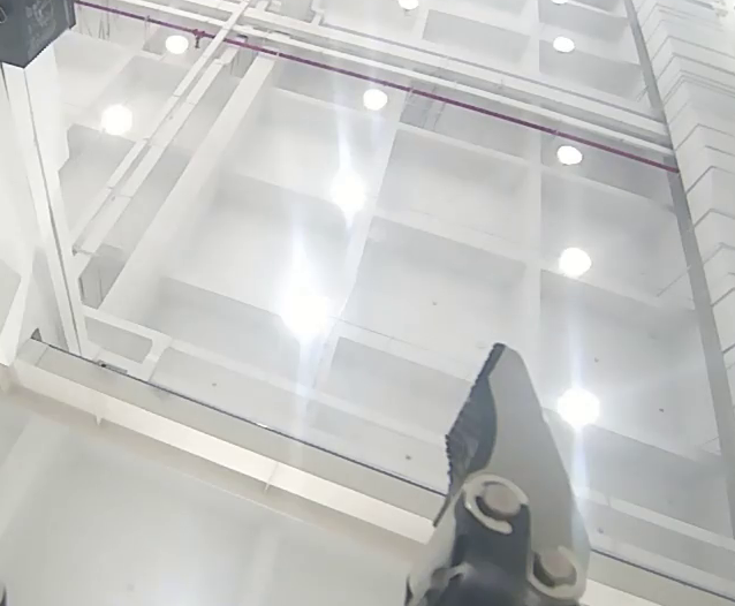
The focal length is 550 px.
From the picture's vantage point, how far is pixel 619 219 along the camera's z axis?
4.91m

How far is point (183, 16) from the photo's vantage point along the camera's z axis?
4.44 m

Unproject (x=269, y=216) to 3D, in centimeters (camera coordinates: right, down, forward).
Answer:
(-70.7, -64.2, 403.9)

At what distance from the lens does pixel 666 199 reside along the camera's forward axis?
5.06m

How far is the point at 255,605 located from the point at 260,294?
1858mm

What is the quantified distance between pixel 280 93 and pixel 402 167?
1203 mm

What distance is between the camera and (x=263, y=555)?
306.5cm

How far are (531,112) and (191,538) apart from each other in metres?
4.23

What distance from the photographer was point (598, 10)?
6.51 metres

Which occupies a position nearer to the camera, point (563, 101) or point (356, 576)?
point (356, 576)

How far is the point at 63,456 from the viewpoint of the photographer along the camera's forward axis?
3.05 m

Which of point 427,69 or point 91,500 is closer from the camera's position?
point 91,500

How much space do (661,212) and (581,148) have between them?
805mm

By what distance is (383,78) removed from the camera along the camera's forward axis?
16.121 ft

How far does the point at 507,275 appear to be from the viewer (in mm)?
4169

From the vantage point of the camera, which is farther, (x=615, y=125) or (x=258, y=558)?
(x=615, y=125)

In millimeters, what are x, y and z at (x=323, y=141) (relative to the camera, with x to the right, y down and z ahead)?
(-346, -1288, 4474)
